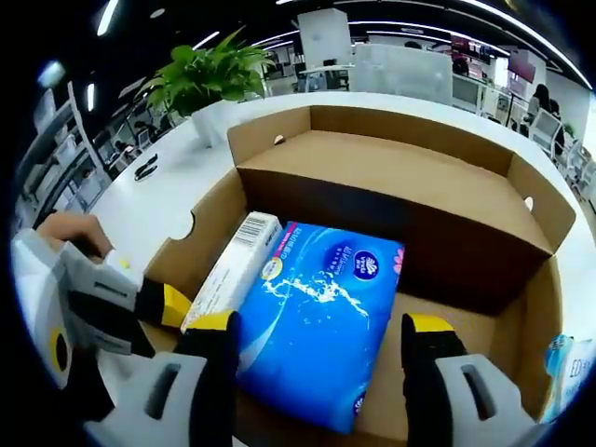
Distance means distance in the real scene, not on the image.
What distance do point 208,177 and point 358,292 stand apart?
0.386m

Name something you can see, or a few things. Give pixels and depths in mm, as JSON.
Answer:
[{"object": "blue soft tissue pack", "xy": [326, 307], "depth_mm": 107}, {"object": "barcode", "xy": [250, 229], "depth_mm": 152}, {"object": "potted plant", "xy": [209, 79], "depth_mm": 331}, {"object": "brown cardboard shoe box", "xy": [391, 177], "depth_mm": 137}]

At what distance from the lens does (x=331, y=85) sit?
10.066ft

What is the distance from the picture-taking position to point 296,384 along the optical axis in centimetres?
8.0

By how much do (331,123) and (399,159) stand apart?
13.1 cm

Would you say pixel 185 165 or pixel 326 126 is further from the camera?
pixel 185 165

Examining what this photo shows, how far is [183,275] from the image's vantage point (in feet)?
0.463

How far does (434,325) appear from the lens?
79 mm

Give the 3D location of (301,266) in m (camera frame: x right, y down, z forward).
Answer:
(-0.007, 0.026, 0.129)

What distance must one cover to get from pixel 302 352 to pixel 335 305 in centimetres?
3.4

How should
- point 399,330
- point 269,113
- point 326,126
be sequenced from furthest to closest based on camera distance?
point 269,113, point 326,126, point 399,330

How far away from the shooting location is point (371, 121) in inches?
8.83

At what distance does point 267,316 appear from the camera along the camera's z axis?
0.109 m

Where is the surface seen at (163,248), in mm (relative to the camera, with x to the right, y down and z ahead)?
(-118, 16, 123)

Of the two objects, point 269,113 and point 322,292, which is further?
point 269,113

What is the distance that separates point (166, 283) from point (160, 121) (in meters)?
5.538

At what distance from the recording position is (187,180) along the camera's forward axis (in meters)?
0.388

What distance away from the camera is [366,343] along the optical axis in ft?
0.300
